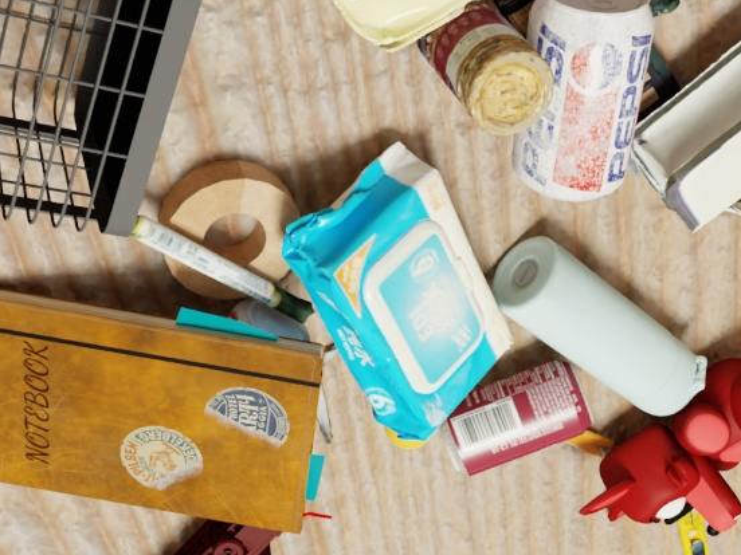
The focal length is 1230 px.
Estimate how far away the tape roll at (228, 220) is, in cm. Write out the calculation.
Opposite edges: (157, 214), (300, 214)
True size across the view ≈ 9.6 cm
Size in pixels = 300 - 157 = 143 px
Distance from the camera = focal length × true size / size in pixels = 1230 × 9.6 / 143 = 82.6 cm
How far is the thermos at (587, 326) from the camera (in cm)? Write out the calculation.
Opposite edges: (503, 256), (690, 401)
True size across the view ≈ 18.6 cm
Size in pixels = √((690 - 503)² + (401 - 256)²) = 237 px
Distance from the camera = focal length × true size / size in pixels = 1230 × 18.6 / 237 = 96.5 cm
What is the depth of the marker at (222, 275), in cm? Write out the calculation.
Opposite edges: (134, 226), (311, 313)
True size across the view ≈ 13.0 cm
Size in pixels = √((311 - 134)² + (313 - 226)²) = 197 px
Distance from the camera = focal length × true size / size in pixels = 1230 × 13.0 / 197 = 81.2 cm
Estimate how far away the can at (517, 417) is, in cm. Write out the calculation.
Opposite edges: (449, 446), (583, 396)
True size across the view ≈ 11.3 cm
Size in pixels = √((583 - 449)² + (446 - 396)²) = 143 px
Distance from the camera = focal length × true size / size in pixels = 1230 × 11.3 / 143 = 97.2 cm
